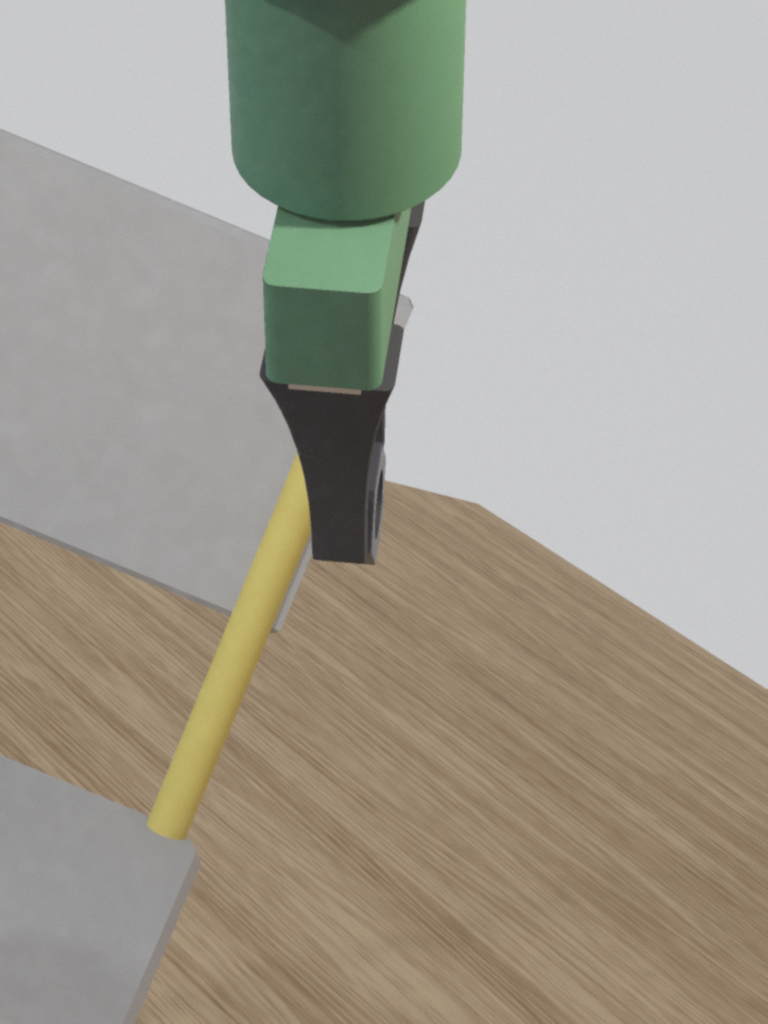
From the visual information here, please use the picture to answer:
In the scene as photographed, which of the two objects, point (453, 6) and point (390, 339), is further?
point (390, 339)

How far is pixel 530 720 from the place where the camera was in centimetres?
452.4

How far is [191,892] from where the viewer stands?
10.186 ft

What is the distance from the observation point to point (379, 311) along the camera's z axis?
657 millimetres

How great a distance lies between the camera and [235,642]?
177.8cm

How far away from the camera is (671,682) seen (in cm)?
526.7

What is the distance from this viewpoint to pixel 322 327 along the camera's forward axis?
2.168 feet

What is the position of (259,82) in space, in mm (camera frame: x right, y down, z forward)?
(-30, -102, 645)

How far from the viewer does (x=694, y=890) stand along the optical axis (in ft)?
12.915

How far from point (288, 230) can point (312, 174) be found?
1.7 centimetres

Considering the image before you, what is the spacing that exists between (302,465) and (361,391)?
47 millimetres

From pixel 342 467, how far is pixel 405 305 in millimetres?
1031

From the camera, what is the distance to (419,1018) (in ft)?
9.874

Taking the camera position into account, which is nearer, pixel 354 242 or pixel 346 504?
pixel 354 242

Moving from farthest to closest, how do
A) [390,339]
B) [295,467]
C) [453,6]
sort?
[295,467] → [390,339] → [453,6]

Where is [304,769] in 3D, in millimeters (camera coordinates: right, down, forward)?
(-109, 354, 3743)

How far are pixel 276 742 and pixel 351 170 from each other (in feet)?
10.462

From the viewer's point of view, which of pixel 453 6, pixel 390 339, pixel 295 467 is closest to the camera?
pixel 453 6

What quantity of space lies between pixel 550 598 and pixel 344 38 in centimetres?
498.3

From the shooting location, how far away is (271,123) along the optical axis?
65.1 cm

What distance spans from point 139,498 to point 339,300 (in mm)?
1135

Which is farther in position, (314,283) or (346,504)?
(346,504)

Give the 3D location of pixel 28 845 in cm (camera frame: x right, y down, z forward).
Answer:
(-22.0, 20.7, 168.7)
